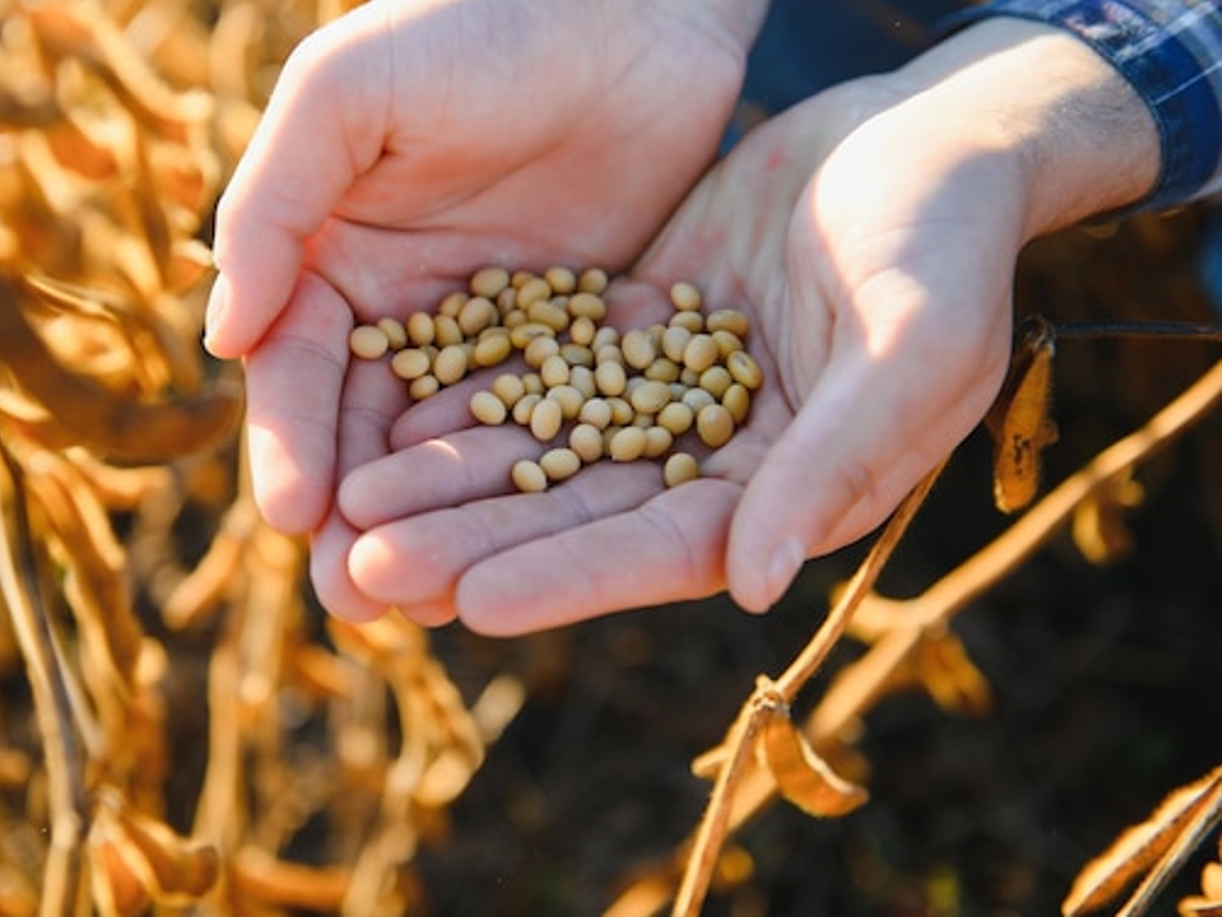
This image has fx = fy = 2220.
**Question:** the camera and the pile of soybean seeds more than 30 inches apart? Yes or no?
**Answer:** no

**Question:** Give me the range from the camera to pixel [701, 420]. Answer in inches.
**Answer:** 18.7 inches

**Question:** What's the z-distance of pixel [632, 279] from the camera? Answer in inches.
**Answer:** 21.1 inches

**Question:** I need to know: is pixel [432, 569] over 30 inches from the camera? Yes or no?
**Answer:** no

